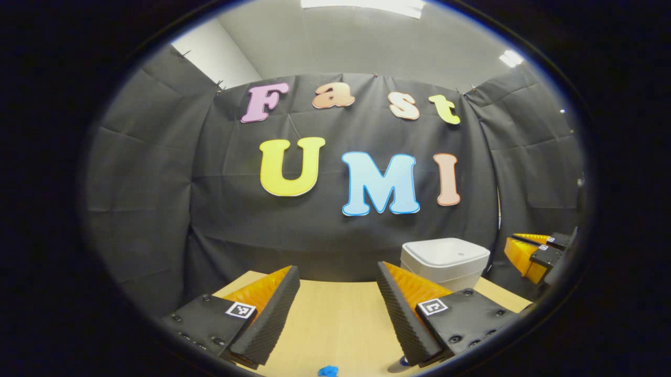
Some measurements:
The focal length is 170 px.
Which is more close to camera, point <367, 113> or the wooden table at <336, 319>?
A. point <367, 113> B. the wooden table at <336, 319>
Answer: B
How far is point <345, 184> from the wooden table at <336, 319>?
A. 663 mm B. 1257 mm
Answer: A
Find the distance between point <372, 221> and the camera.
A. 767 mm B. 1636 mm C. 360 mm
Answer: A
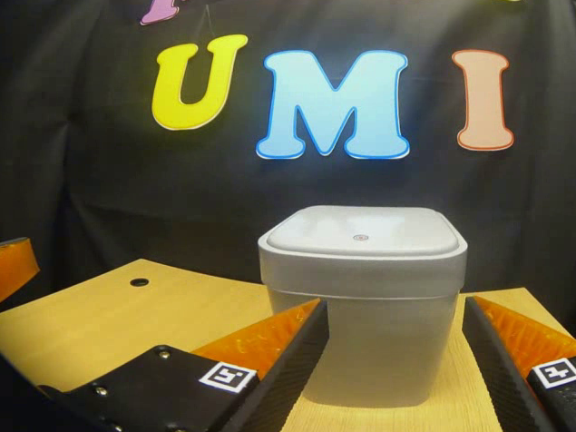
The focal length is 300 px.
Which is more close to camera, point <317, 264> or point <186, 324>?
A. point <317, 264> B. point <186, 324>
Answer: A
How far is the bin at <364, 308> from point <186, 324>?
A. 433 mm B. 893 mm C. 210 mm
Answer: A
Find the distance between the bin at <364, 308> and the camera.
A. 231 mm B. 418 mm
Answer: A
